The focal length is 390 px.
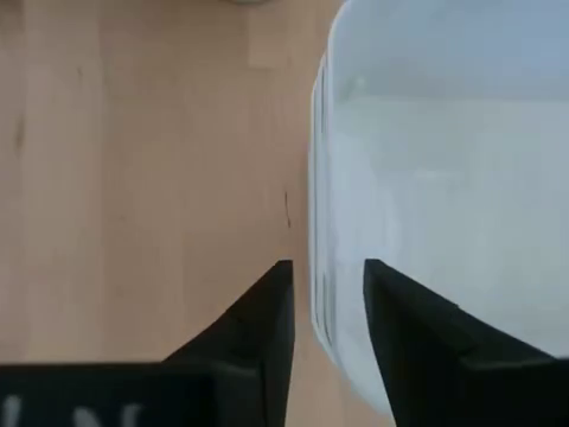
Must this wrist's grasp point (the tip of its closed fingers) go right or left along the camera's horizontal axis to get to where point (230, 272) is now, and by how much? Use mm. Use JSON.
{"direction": "left", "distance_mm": 47}

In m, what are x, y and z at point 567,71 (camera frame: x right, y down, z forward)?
(0.174, -0.087, 0.228)

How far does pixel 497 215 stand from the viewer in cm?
24.1

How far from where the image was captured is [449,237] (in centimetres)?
23.9

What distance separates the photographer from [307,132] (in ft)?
0.818

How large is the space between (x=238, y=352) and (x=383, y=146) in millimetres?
205

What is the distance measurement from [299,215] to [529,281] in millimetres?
152

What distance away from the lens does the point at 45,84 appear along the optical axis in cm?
24.4

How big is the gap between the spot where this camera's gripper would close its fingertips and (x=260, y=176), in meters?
0.147

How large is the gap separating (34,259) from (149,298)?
7.4 centimetres

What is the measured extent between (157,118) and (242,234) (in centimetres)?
9.2

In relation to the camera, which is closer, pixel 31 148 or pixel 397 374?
pixel 397 374

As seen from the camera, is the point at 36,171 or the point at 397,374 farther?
the point at 36,171

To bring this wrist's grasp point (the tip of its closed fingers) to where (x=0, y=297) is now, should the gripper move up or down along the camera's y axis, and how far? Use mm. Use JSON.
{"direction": "down", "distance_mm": 32}

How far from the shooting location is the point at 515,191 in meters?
0.242

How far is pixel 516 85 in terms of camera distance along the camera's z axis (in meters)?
0.237

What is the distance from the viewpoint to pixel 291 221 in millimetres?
245

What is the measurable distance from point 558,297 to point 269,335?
0.819ft

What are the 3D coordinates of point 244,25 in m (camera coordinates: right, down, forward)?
(-0.026, -0.125, 0.254)

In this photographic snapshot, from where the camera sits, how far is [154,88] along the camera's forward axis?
24.8cm

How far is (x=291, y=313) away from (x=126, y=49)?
23.2cm

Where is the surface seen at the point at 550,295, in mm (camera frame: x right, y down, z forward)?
(169, 52, 236)

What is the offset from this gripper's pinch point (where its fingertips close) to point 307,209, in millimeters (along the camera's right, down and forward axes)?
(1, -21, 137)

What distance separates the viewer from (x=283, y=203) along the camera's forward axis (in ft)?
0.806

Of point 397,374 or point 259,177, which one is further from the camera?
point 259,177
